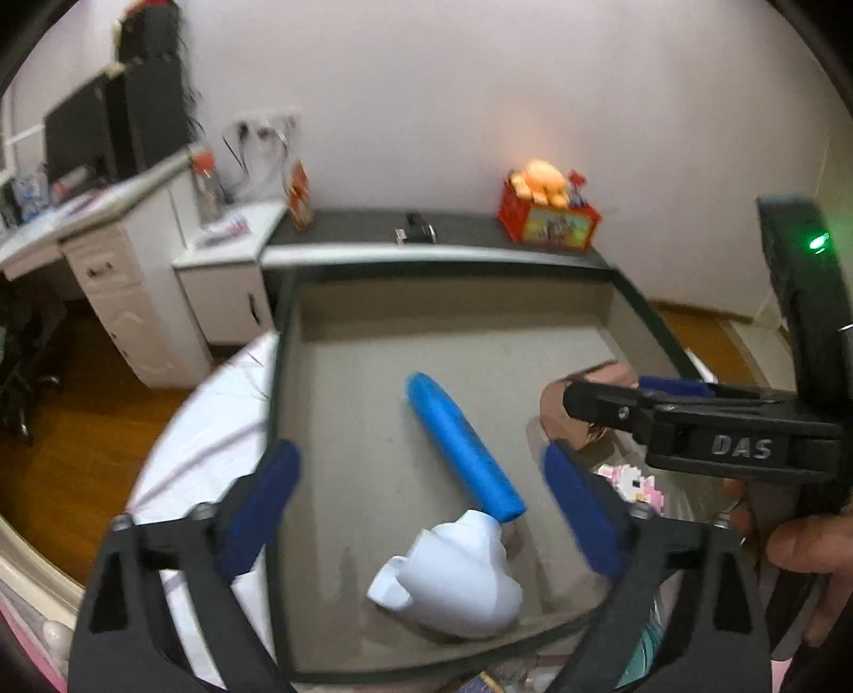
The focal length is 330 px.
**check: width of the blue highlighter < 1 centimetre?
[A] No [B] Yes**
A

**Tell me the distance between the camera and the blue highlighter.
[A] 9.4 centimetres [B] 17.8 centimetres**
B

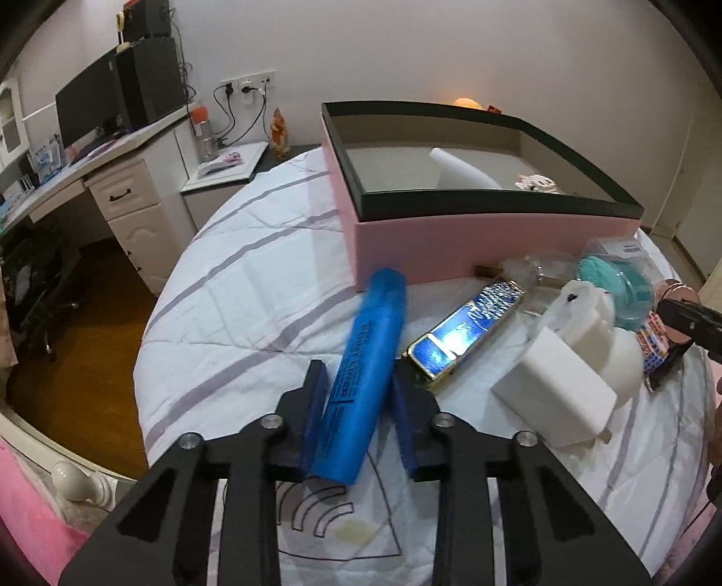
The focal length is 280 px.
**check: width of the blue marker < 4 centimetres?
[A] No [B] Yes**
B

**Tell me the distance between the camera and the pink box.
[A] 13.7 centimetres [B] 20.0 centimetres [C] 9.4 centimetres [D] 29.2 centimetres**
A

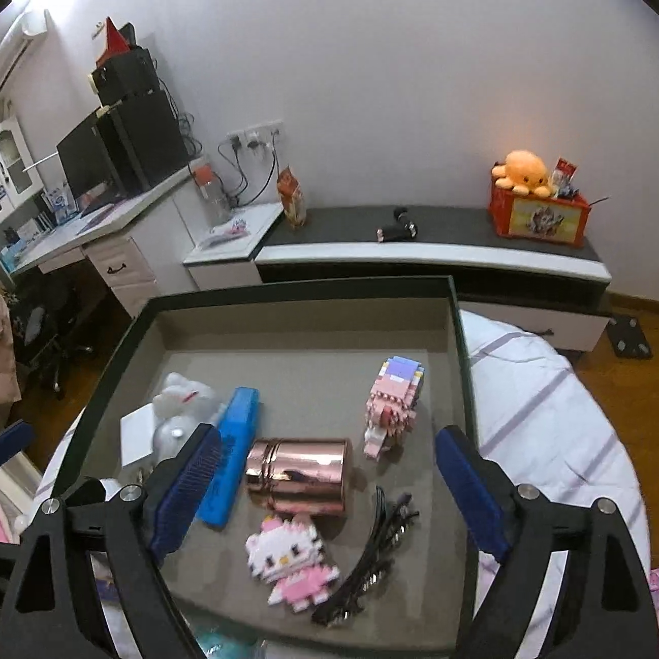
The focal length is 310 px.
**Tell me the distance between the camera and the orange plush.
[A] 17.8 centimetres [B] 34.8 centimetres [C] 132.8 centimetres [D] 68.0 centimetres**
D

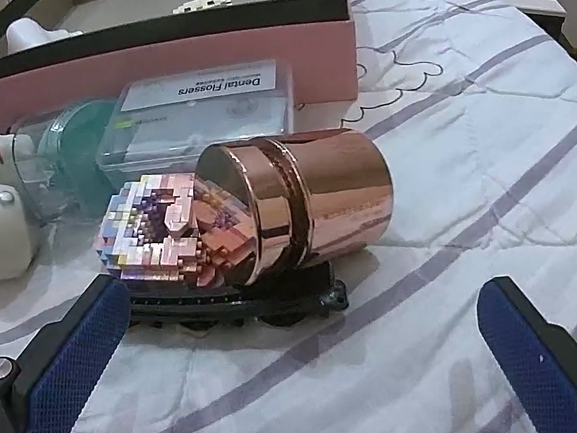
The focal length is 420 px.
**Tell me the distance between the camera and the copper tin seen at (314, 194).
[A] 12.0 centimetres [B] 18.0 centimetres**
A

